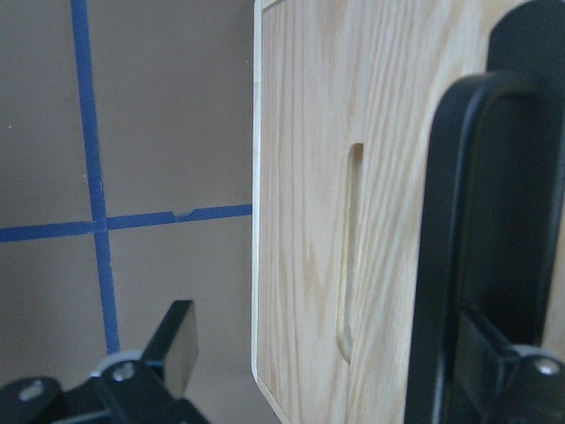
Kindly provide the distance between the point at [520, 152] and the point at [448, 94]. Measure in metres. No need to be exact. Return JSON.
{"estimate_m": 0.03}
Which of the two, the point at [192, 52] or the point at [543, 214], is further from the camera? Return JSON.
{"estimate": "point at [192, 52]"}
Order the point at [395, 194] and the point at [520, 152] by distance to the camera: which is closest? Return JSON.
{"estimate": "point at [520, 152]"}
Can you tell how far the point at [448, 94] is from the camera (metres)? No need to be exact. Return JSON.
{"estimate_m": 0.13}
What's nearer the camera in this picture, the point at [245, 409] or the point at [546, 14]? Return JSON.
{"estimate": "point at [546, 14]"}
